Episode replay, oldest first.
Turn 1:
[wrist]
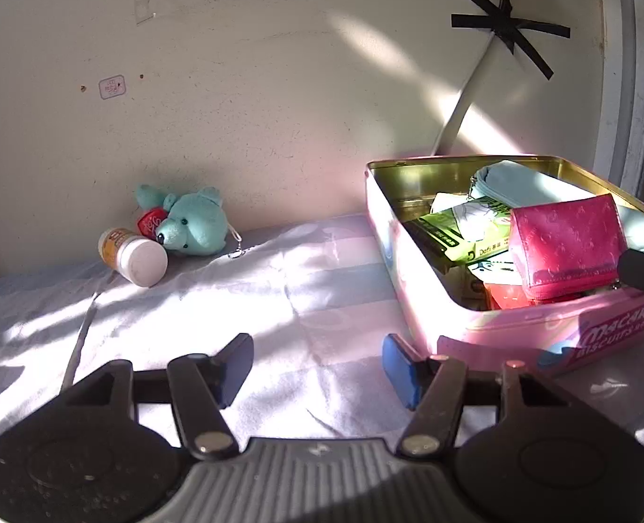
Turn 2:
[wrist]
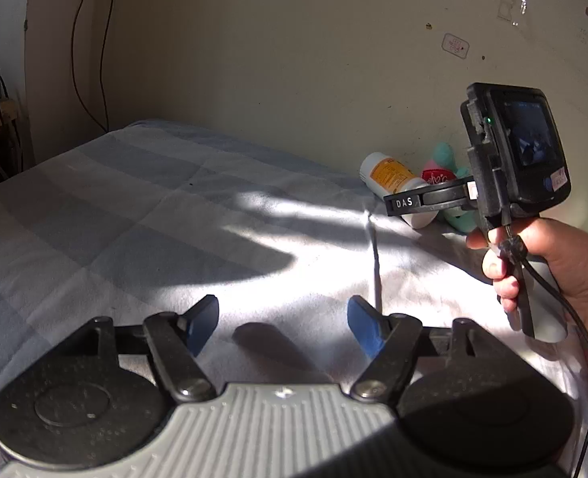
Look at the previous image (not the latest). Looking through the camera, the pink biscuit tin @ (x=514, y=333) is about 17.0 centimetres away.
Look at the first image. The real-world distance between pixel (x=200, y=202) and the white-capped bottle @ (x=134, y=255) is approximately 9.2 centimetres.
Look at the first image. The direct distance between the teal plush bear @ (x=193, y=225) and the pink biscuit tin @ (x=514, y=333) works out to 31.9 centimetres.
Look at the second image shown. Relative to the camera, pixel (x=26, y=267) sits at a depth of 15.2 centimetres.
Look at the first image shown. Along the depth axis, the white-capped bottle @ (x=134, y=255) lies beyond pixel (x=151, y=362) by 7.6 centimetres.
